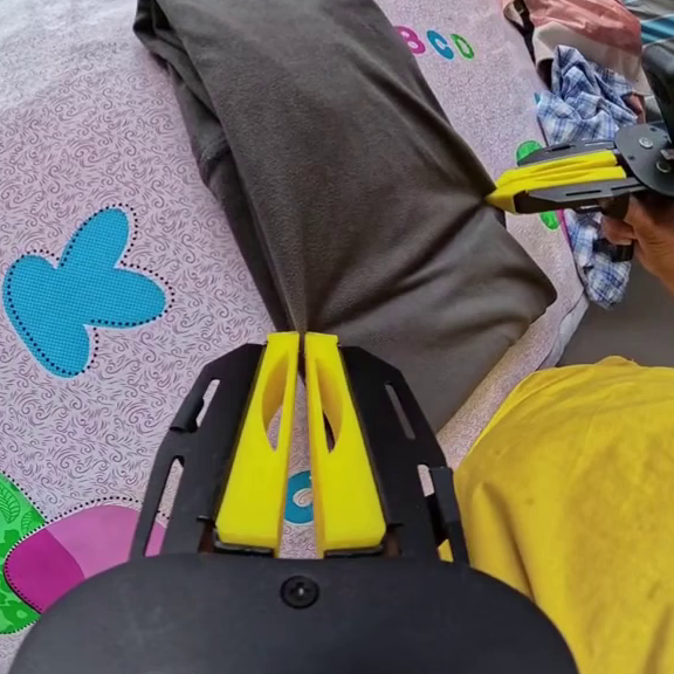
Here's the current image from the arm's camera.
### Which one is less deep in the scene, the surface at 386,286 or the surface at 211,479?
The surface at 211,479

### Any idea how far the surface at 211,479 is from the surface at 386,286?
18.2 cm

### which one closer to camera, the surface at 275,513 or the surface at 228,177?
The surface at 275,513

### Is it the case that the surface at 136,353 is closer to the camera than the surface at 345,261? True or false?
True

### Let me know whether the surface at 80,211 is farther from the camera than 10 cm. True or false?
True

